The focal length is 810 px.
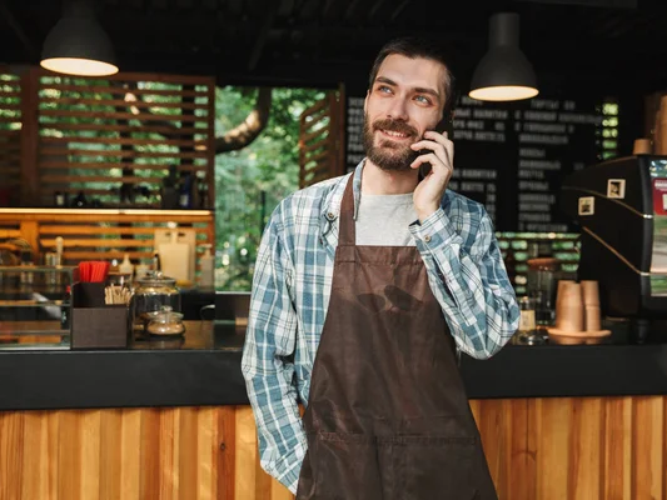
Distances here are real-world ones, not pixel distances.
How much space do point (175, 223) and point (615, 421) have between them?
4.49 metres

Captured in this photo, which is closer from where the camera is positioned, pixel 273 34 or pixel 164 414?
pixel 164 414

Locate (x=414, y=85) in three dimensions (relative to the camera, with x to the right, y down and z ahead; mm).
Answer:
(164, -333, 1639)

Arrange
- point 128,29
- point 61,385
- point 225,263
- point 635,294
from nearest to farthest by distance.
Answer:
point 61,385
point 635,294
point 128,29
point 225,263

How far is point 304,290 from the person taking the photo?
171cm

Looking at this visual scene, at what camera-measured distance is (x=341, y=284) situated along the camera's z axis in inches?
66.6

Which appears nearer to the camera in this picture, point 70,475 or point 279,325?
point 279,325

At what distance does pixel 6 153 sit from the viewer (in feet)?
20.6

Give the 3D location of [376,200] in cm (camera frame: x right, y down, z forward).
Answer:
(9, -11, 175)

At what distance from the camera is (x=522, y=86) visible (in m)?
4.35

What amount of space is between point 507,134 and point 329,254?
5.27 m

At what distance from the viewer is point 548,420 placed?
2.83 metres

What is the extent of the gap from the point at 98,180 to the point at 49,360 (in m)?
4.05

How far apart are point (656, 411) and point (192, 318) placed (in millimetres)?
3572

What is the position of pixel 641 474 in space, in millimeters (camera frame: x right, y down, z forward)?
(1098, 801, 2897)

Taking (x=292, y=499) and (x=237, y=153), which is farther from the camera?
(x=237, y=153)

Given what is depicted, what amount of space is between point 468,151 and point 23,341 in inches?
185

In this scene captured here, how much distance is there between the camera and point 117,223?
268 inches

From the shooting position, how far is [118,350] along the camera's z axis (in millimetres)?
2562

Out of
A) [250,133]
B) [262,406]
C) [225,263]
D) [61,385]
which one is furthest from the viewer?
[225,263]

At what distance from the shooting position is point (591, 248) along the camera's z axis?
132 inches

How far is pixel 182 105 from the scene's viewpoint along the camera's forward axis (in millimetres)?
6542

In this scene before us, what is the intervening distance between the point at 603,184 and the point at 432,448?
191 cm
